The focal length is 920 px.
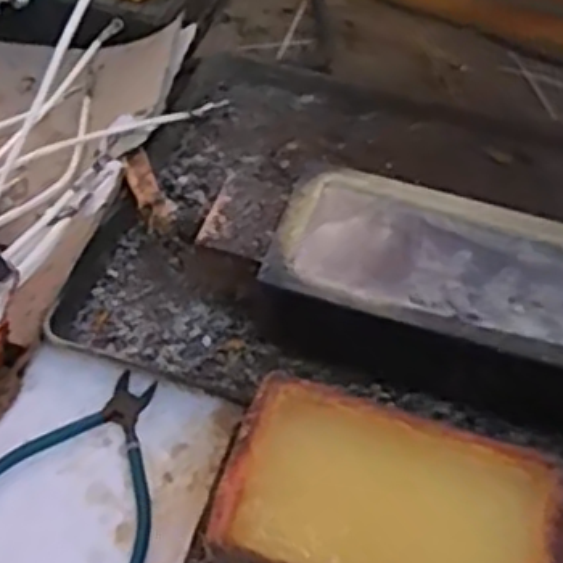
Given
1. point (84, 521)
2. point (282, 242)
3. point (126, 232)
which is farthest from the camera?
point (126, 232)

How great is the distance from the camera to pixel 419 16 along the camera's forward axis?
1065 mm

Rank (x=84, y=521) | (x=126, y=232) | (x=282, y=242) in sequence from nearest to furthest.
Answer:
(x=84, y=521), (x=282, y=242), (x=126, y=232)

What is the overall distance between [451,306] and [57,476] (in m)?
0.295

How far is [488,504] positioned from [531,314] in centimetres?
14.7

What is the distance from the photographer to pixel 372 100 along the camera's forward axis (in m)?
0.953

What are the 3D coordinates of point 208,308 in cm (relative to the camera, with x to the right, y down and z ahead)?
(-5.9, 2.1, 73.8)

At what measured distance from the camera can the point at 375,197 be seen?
724 mm

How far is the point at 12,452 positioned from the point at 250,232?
23.2 centimetres

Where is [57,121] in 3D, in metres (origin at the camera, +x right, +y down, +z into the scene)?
(-0.220, -0.157, 0.886)

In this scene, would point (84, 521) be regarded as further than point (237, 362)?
No

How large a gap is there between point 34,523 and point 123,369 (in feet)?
0.424

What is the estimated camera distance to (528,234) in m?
0.718

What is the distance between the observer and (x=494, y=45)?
1.041 m

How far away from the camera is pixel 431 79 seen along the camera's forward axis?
99.3cm

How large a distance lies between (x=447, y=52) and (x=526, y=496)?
0.594 meters

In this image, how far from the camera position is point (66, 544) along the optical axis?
1.971ft

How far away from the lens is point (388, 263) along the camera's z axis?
26.86 inches

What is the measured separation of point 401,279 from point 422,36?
1.540ft

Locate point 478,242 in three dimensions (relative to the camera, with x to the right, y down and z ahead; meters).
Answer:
(0.148, -0.030, 0.701)

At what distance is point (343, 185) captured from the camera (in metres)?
0.731

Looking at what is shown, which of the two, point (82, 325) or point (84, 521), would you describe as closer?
point (84, 521)
